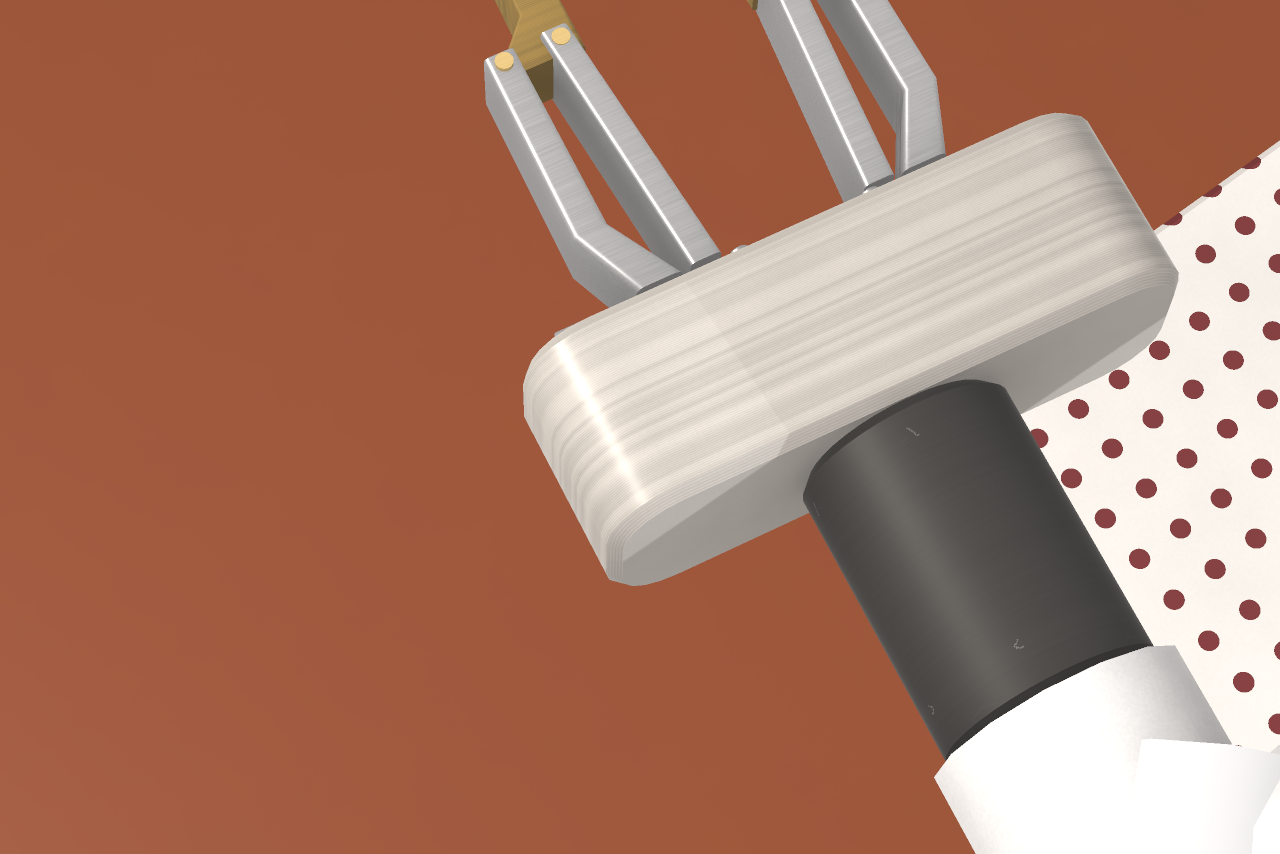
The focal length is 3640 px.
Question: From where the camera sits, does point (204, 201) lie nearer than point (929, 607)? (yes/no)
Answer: No

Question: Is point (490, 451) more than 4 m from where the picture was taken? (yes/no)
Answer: No

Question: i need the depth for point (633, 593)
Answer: About 1.94 m

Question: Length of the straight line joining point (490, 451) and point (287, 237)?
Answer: About 0.17 m

